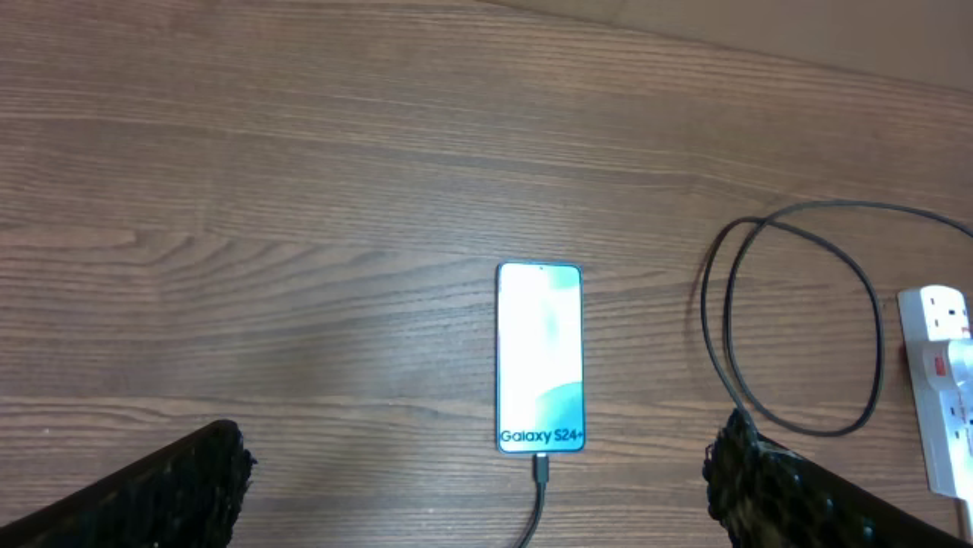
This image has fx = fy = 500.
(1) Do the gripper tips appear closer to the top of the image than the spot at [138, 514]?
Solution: yes
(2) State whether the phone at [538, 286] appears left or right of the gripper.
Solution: right
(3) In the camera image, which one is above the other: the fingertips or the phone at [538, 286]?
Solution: the phone at [538, 286]
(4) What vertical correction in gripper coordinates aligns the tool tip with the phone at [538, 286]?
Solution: down 124 mm
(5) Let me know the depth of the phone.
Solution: approximately 426 mm
